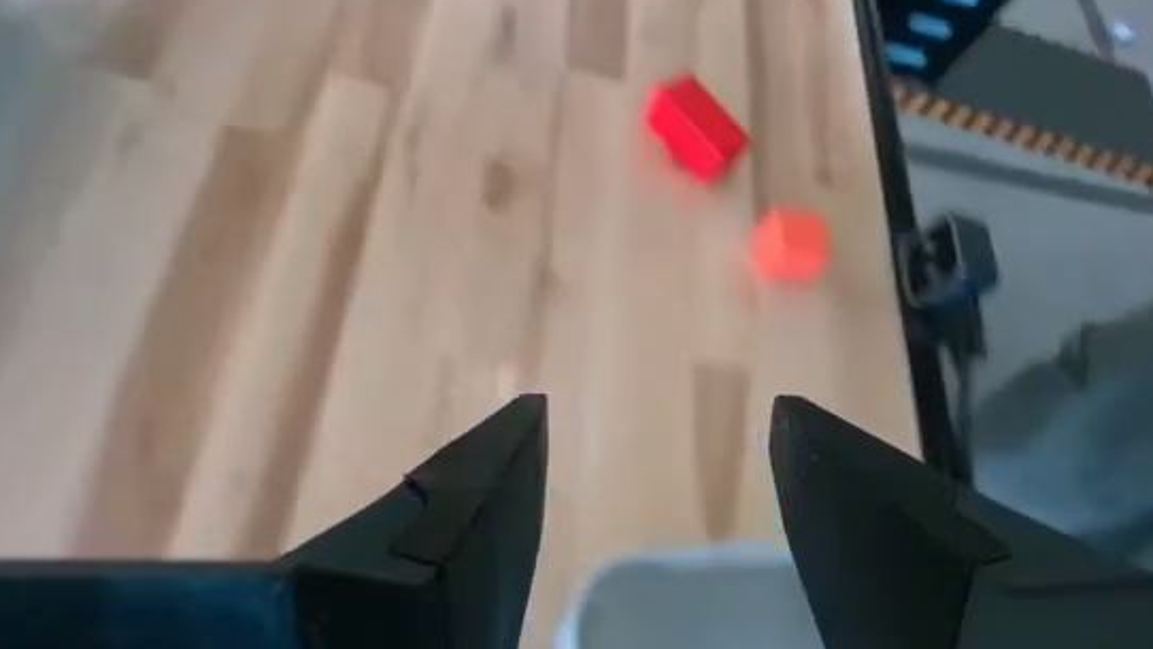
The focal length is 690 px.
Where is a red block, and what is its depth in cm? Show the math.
Pixel: (705, 137)
Edges: (655, 90), (729, 164)
Size in pixels = √((729 − 655)² + (164 − 90)²) = 105 px
Real size ≈ 6.5 cm
Depth = focal length × real size ÷ size in pixels = 690 × 6.5 ÷ 105 = 42.7 cm
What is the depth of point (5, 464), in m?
0.283
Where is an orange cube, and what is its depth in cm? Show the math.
Pixel: (790, 233)
Edges: (754, 245), (830, 245)
Size in pixels = 830 − 754 = 76 px
Real size ≈ 4.3 cm
Depth = focal length × real size ÷ size in pixels = 690 × 4.3 ÷ 76 = 39.0 cm
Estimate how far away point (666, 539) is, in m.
0.332
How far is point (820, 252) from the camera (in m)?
0.391
